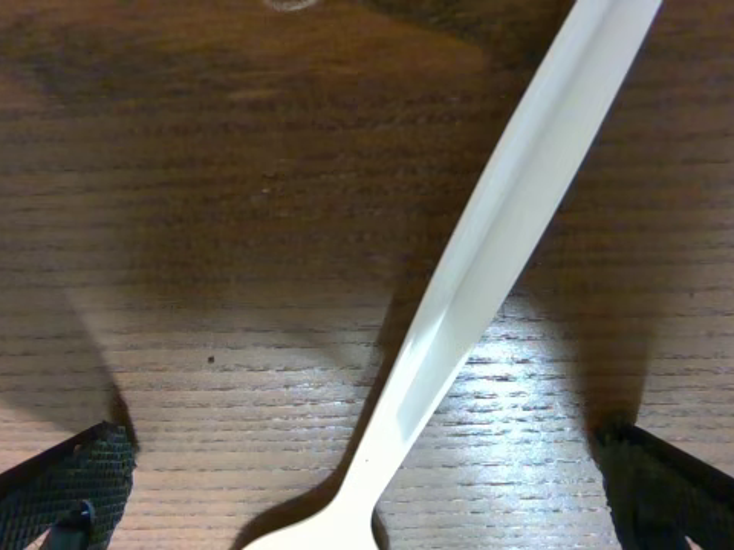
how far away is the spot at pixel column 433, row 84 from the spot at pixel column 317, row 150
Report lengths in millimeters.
19 mm
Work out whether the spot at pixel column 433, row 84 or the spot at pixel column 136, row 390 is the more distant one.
the spot at pixel column 136, row 390
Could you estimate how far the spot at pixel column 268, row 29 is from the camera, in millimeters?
66 mm
